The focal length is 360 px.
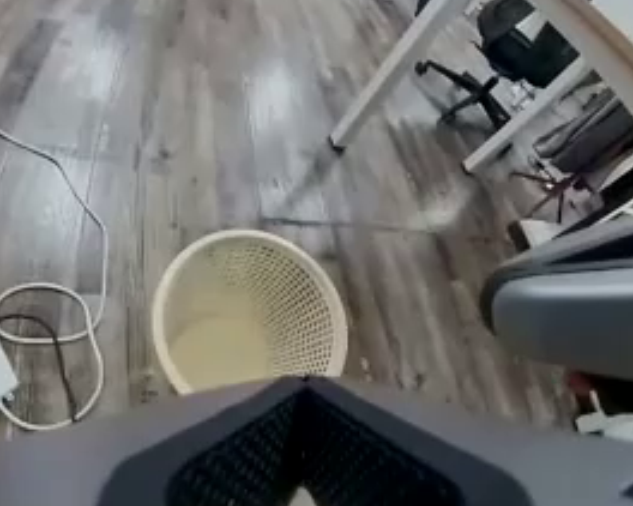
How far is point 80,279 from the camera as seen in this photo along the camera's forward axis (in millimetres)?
609

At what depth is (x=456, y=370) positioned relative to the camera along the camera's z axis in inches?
37.59

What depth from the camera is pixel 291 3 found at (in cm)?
152.5

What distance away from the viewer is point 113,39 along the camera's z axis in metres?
0.888

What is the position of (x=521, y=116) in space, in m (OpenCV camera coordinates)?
(0.909, -0.576, 1.394)

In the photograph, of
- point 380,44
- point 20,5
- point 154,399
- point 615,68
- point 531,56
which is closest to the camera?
point 615,68

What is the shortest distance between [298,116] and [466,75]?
1293 mm

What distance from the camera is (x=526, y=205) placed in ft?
5.452

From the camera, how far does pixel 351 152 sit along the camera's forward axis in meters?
1.162

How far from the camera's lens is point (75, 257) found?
619 millimetres

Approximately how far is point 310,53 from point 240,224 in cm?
93.3

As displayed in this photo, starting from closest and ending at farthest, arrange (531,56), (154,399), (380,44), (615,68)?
(615,68), (154,399), (531,56), (380,44)

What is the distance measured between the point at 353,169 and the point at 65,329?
90.2cm

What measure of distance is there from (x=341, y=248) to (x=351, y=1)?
6.032 ft

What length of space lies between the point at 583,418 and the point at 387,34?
2.112 metres

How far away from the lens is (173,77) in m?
0.937

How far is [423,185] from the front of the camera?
1278 mm

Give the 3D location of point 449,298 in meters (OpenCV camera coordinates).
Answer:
(0.402, 0.143, 1.069)

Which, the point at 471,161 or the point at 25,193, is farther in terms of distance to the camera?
the point at 471,161

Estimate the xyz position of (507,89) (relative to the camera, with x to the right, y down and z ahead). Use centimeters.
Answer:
(125.3, -102.3, 203.8)

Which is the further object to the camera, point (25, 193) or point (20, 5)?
point (20, 5)

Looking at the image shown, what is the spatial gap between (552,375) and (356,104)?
1.156m
